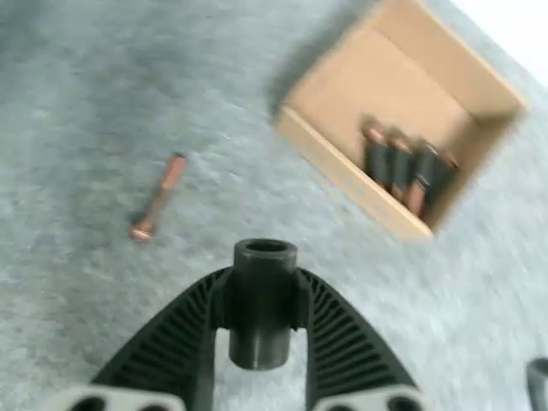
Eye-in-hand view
proximity winner the surface at (42,88) vs the sleeve at pixel (263,322)	sleeve at pixel (263,322)
closest to lens, the surface at (213,84) or the surface at (27,345)	surface at (27,345)
the surface at (263,38)–the sleeve at pixel (263,322) distance (millimetres)	295
the surface at (217,251) depth from viewpoint (millimetres)	314
the surface at (42,88) → the surface at (27,345) length (millimetres)	196
